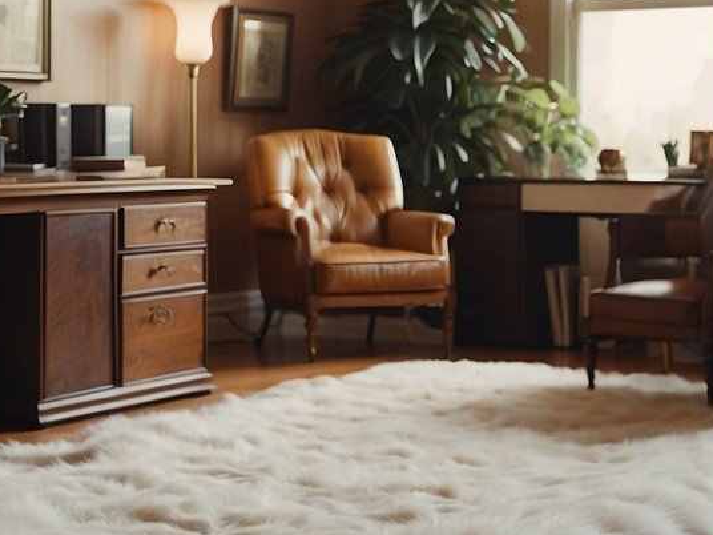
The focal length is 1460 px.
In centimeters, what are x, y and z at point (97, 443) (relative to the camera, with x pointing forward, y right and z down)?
(388, -69, 47)

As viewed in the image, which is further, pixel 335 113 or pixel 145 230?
pixel 335 113

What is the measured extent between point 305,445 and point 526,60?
335cm

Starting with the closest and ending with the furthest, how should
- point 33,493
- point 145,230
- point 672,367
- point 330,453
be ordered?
1. point 33,493
2. point 330,453
3. point 145,230
4. point 672,367

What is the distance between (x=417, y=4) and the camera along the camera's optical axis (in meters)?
6.37

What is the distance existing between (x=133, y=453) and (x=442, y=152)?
2.97 m

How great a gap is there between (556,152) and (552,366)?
132 cm

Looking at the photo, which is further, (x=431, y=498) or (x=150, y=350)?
(x=150, y=350)

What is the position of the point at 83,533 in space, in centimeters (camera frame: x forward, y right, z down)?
(303, -57, 55)

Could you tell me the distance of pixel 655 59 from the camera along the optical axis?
673 centimetres

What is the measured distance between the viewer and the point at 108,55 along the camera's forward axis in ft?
19.4

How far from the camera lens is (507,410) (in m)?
4.62

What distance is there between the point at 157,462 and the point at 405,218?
261 cm

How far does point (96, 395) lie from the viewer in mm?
4683

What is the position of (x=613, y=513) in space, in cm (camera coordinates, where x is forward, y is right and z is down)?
(318, 55, 52)

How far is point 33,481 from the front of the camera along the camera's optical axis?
3488mm

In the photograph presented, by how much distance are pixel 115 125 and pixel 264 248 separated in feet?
3.22

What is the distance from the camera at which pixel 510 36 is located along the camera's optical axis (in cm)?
690

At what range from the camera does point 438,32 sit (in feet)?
21.2

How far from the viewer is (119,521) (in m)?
3.18

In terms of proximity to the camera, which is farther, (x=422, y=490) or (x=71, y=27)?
(x=71, y=27)

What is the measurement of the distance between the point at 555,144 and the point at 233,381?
200 cm

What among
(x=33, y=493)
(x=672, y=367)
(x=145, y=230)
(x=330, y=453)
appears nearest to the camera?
(x=33, y=493)
